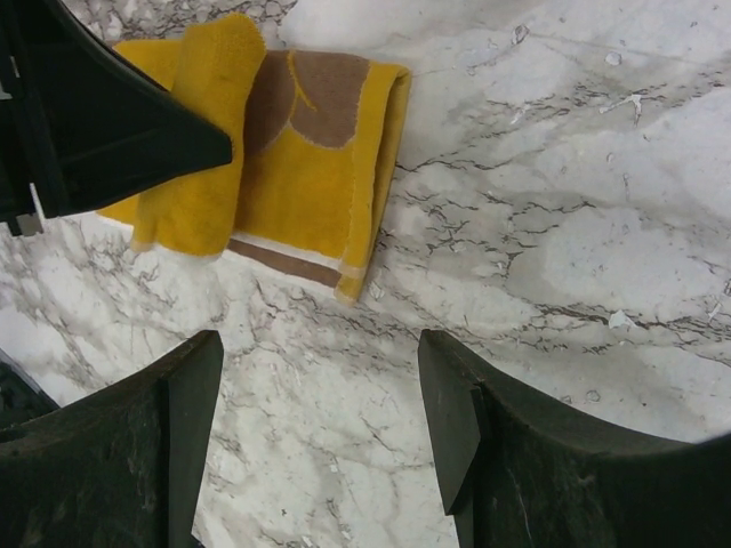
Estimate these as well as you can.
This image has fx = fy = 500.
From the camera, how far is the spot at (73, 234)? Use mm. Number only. 449
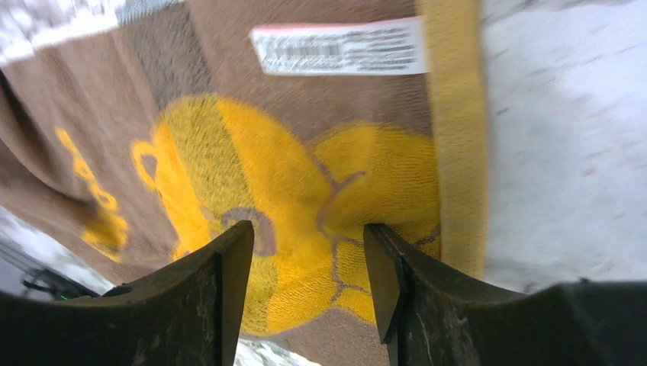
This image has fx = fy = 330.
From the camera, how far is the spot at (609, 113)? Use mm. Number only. 90
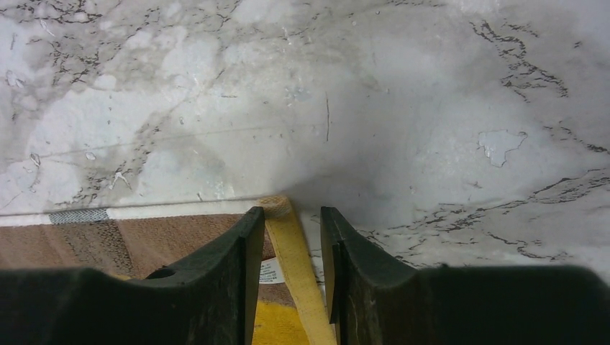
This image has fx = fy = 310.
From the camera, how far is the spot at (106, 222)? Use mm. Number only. 189
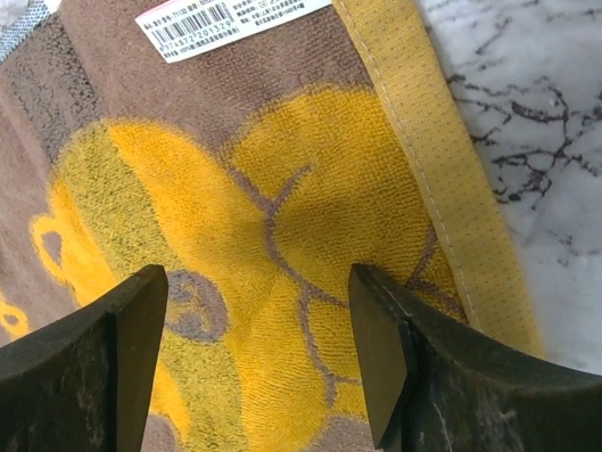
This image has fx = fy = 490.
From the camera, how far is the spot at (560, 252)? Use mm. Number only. 122
